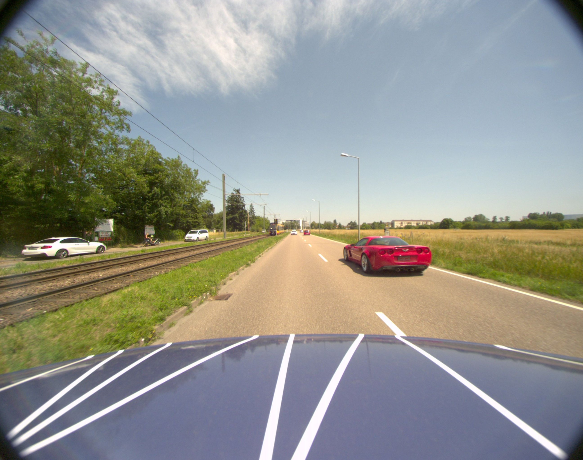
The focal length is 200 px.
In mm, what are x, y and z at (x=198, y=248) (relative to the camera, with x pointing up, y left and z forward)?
(-1579, 8979, 19546)

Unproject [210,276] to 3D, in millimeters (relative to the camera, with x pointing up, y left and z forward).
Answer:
(-1400, 2625, 6547)

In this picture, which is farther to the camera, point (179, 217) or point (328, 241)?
point (179, 217)

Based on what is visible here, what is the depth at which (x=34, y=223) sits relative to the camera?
49.1ft

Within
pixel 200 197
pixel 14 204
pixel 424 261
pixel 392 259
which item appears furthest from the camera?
pixel 200 197

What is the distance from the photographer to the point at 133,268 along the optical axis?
393 inches

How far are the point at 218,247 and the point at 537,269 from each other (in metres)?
20.0

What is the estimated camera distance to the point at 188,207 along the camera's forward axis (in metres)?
36.1

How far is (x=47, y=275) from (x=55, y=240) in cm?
835

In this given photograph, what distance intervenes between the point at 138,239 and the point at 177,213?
933cm

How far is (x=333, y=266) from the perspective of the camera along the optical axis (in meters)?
8.77

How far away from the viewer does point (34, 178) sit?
45.6ft

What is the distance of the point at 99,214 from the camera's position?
19193mm

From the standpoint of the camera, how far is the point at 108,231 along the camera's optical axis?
2159 centimetres

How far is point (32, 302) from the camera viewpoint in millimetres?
4975

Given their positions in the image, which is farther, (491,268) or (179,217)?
(179,217)

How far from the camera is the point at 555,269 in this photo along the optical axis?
5.37 metres

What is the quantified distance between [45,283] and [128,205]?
18769 millimetres

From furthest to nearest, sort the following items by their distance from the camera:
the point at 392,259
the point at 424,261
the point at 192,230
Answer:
the point at 192,230 → the point at 392,259 → the point at 424,261

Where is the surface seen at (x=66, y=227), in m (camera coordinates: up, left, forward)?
(0.43, 19.75, 17.90)

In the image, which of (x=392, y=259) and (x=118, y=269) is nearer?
(x=392, y=259)

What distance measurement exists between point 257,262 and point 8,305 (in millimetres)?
7541

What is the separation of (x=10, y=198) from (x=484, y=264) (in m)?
27.0
